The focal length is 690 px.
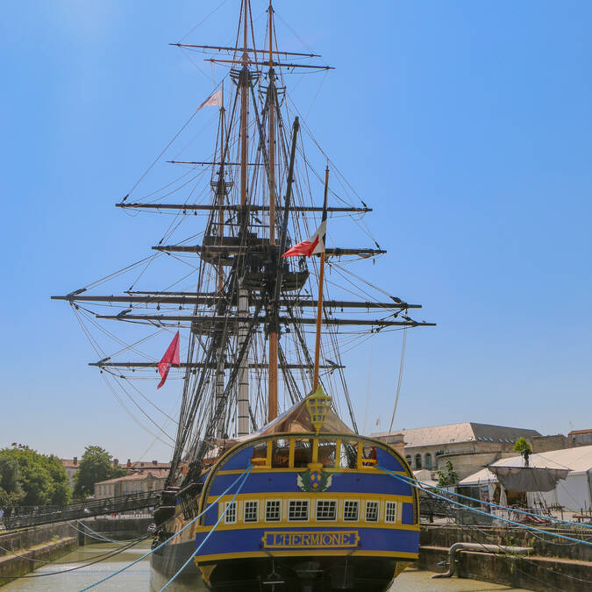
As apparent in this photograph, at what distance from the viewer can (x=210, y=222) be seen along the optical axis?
31094 mm

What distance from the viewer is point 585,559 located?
18.5 metres

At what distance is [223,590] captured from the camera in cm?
1424

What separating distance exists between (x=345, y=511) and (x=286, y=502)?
1.29 metres

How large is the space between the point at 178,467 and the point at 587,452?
19.0 m

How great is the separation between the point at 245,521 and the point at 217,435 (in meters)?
14.4

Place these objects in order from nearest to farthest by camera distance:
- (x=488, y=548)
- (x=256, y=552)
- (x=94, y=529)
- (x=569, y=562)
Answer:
(x=256, y=552) → (x=569, y=562) → (x=488, y=548) → (x=94, y=529)

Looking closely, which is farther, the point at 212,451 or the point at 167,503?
the point at 167,503

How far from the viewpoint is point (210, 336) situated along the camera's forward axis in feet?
96.7

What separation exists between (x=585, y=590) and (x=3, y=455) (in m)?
68.9

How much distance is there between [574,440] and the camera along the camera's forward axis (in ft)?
170

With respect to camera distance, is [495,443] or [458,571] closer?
[458,571]

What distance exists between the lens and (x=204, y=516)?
1417 cm

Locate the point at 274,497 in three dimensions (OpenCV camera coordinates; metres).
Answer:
(-0.43, 4.12, 14.05)

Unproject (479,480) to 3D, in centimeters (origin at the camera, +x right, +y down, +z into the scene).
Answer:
(862, 866, 3234)

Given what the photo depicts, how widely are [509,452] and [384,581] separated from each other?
54283mm

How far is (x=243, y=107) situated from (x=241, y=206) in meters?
4.66

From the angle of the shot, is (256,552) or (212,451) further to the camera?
(212,451)

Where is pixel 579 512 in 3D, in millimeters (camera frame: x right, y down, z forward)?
(11111, 8496, 26969)

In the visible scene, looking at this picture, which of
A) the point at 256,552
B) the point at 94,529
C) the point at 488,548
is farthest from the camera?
the point at 94,529

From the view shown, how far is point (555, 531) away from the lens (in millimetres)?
19969

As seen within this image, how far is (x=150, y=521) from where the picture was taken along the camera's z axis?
219ft

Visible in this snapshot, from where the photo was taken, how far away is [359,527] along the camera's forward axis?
14352 mm
